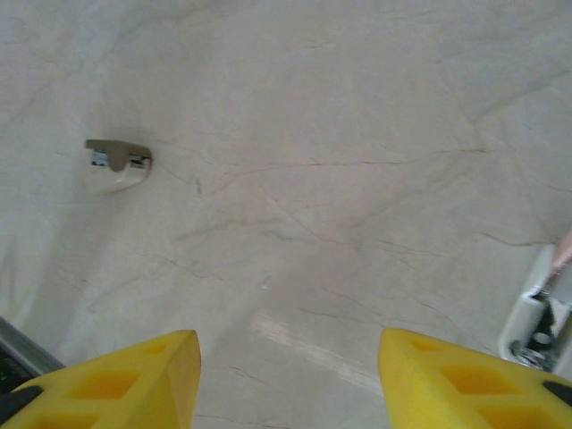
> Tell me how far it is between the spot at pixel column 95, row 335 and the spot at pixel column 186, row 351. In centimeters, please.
31.5 centimeters
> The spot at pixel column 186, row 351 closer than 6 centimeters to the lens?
No
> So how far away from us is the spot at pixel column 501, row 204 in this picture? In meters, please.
0.186 meters
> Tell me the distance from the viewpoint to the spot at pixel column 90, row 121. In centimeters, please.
34.8 centimeters
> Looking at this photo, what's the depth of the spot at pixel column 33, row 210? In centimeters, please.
39.2 centimeters
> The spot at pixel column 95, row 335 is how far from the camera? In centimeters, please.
34.0 centimeters
